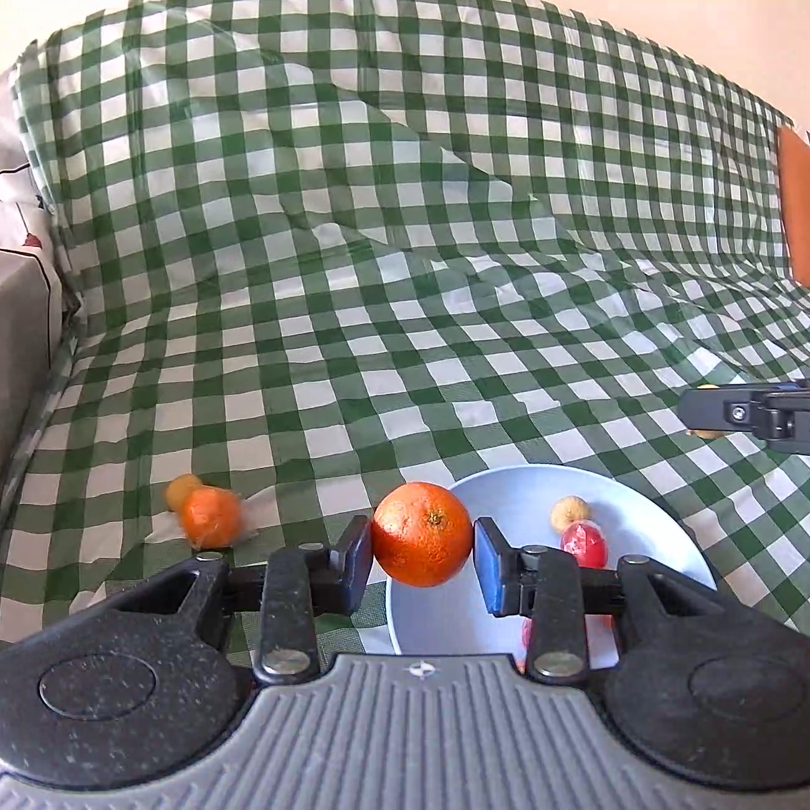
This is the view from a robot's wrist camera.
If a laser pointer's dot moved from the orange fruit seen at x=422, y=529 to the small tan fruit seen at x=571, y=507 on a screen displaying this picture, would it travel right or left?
right
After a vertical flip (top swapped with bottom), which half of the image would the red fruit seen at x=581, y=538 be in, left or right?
right
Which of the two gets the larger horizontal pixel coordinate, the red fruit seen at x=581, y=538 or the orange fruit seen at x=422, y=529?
the red fruit
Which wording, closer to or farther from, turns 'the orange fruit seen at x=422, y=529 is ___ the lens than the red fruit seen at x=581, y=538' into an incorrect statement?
farther from
